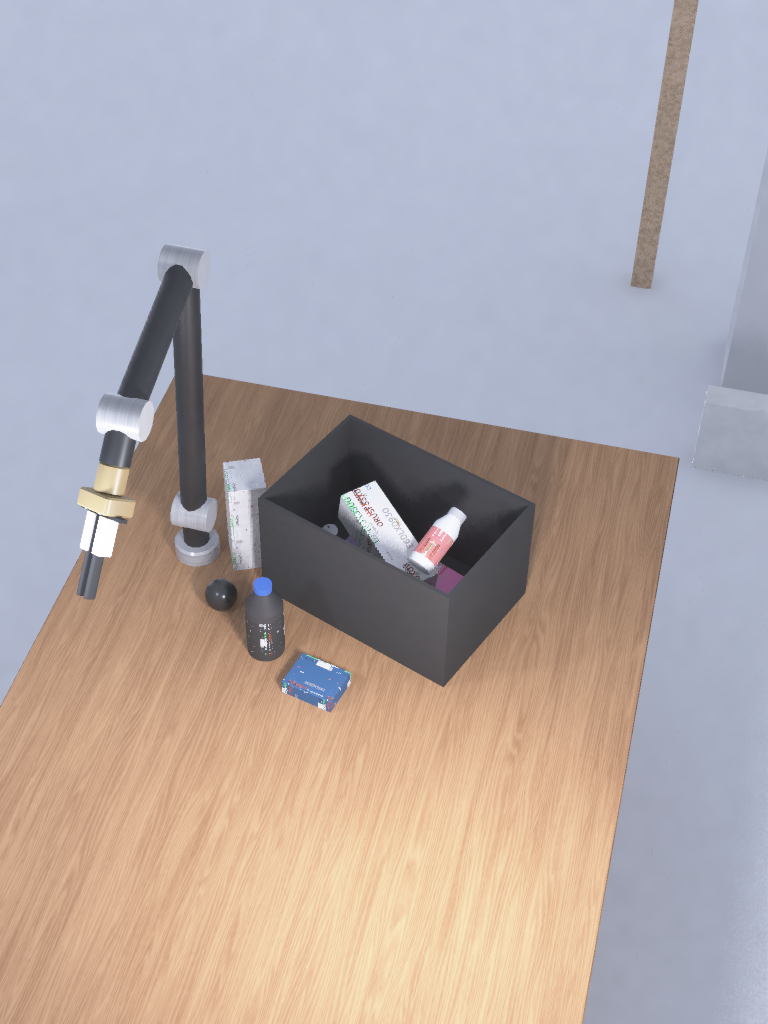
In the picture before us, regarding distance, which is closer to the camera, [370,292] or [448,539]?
[448,539]

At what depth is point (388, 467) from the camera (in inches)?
110.81

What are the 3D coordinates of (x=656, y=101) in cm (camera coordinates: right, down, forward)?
(89.7, -135.1, 526.6)

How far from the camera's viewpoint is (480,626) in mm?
2681

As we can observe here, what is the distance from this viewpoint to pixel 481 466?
303.3 cm

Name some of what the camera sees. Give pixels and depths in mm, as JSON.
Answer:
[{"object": "box", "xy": [316, 682], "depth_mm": 2622}]

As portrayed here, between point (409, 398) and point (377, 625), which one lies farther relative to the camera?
point (409, 398)

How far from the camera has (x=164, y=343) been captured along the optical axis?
2382mm

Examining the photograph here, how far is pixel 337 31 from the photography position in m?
5.562

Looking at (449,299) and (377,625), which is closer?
(377,625)

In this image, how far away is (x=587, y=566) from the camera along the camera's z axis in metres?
2.854

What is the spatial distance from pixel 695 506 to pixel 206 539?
1546mm

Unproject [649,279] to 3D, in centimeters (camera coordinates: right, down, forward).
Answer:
(75.0, -65.7, 452.0)

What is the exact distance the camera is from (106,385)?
4.217 m

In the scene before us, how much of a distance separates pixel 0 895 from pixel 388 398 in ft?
6.910

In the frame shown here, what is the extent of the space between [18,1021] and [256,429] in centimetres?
125.8

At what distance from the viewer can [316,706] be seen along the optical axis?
2622 mm

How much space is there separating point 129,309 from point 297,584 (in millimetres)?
1928
